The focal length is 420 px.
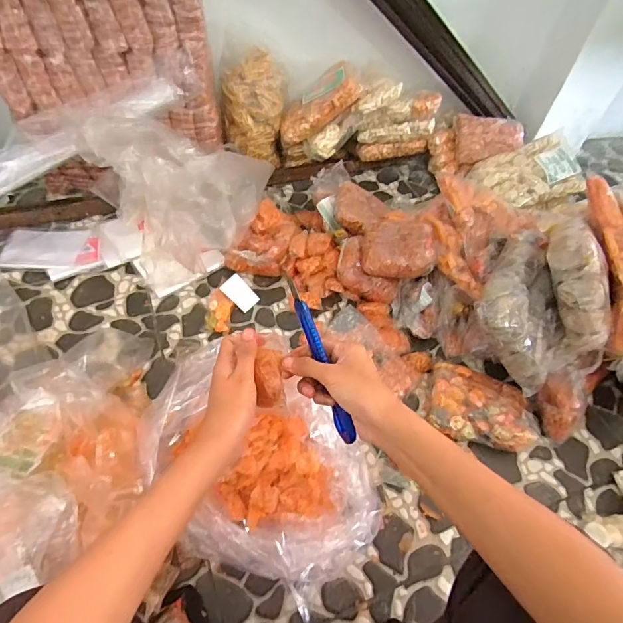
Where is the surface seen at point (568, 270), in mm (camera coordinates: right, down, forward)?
(425, -68, 694)

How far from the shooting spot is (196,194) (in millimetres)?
795

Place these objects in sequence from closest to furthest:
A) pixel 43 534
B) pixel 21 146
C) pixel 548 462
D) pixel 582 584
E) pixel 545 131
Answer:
pixel 582 584
pixel 43 534
pixel 548 462
pixel 21 146
pixel 545 131

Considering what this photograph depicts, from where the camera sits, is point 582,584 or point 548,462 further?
point 548,462

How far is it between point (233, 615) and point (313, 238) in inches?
28.38

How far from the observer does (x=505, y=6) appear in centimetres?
115.4

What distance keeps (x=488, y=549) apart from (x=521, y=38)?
134.8cm

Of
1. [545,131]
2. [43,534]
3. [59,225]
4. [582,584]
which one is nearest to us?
[582,584]

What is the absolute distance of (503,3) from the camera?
115.5cm

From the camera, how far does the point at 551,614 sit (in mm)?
272

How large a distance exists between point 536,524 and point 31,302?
3.113 feet

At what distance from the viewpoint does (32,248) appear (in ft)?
3.080

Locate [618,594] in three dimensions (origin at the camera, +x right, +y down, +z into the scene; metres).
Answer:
(0.187, 0.172, 0.254)

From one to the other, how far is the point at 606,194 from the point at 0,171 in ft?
3.996

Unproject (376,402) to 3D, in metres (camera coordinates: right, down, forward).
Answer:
(0.054, 0.076, 0.346)

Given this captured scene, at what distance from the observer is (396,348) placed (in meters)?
0.876

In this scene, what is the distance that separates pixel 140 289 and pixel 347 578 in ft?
2.271

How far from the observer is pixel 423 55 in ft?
3.609

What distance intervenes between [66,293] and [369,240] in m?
0.665

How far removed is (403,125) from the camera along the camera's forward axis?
1152mm

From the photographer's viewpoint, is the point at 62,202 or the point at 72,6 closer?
the point at 72,6

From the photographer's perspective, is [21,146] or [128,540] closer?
[128,540]

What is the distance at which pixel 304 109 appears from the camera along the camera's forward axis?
1.071 m
